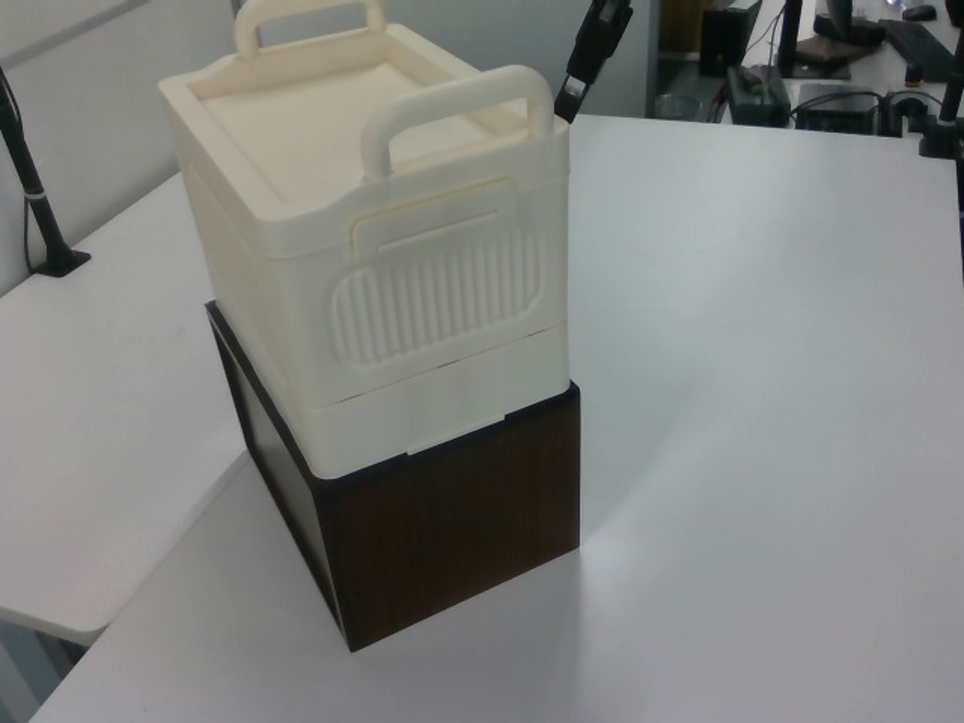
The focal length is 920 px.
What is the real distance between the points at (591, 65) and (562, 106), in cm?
4.6
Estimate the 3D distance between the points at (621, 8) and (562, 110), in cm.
10.0
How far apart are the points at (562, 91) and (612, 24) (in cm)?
8.7
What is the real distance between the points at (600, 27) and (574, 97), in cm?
7.5
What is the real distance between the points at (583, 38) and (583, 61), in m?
0.026
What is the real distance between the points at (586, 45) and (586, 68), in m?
0.023
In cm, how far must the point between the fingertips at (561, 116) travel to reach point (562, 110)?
1.4
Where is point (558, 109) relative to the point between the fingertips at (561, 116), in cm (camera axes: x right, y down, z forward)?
-0.4, -0.3, -1.3
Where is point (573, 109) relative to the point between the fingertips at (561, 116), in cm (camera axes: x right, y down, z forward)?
1.0, -0.4, -1.0
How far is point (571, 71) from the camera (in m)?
0.798
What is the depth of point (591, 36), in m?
0.755
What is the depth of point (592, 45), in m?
0.756
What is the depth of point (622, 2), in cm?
74.7
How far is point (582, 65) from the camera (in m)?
0.778
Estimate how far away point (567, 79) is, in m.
0.806
